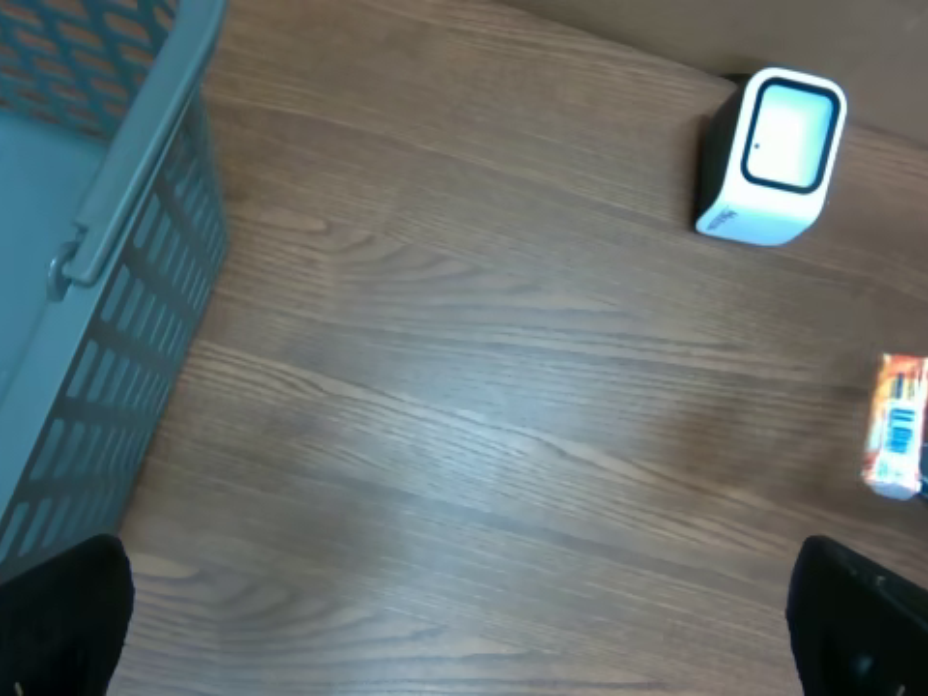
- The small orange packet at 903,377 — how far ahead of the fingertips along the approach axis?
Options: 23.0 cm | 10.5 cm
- 23.0 cm
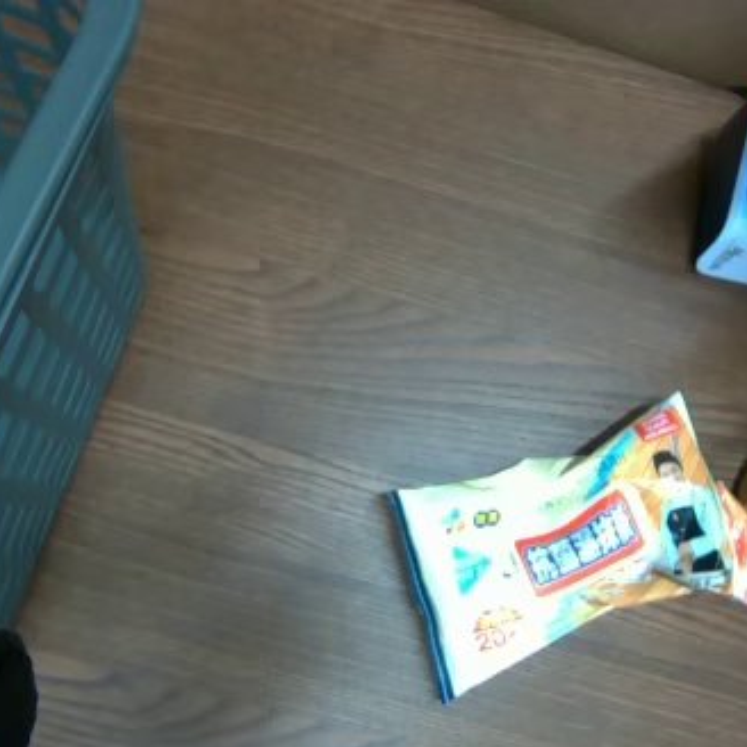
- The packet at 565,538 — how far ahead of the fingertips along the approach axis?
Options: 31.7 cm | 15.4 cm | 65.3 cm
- 31.7 cm
